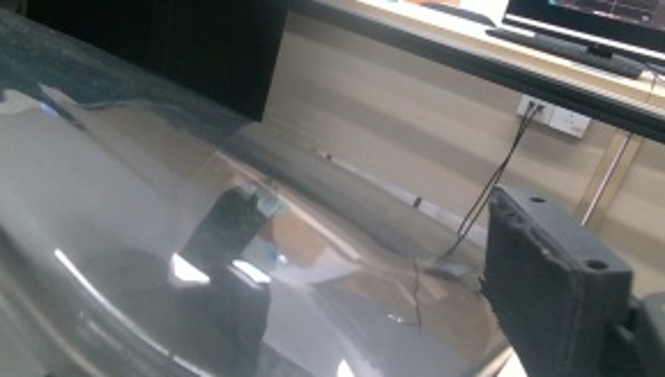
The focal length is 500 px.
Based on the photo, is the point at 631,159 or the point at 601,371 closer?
the point at 601,371

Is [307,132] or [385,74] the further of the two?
[307,132]

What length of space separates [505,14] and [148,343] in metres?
1.726

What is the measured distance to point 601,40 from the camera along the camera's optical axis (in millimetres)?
1466

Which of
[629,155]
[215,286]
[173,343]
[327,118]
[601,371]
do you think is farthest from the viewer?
[327,118]

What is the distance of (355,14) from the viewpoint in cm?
110.8

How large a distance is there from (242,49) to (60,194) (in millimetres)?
1218

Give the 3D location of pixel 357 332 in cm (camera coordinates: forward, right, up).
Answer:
(14.0, 0.7, -4.0)

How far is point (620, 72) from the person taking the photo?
51.42 inches

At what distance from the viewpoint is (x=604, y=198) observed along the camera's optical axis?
1250 millimetres

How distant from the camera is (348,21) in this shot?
112.3 centimetres

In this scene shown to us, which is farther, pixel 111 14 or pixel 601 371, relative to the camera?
pixel 111 14

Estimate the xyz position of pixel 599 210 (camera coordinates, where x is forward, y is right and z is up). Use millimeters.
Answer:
(1265, 682, -56)

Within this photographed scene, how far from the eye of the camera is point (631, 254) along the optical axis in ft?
4.108

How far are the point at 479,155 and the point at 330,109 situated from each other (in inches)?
20.15

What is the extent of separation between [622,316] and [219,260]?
0.390 feet

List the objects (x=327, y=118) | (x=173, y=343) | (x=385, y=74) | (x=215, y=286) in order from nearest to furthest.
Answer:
(x=173, y=343), (x=215, y=286), (x=385, y=74), (x=327, y=118)

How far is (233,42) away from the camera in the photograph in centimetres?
132.6

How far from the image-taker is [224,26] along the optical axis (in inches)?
52.10

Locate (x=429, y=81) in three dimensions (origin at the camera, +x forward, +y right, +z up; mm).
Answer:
(1414, 274, 302)

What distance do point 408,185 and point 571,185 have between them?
18.28 inches

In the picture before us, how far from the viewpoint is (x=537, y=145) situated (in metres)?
1.290

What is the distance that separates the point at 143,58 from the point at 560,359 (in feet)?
5.120
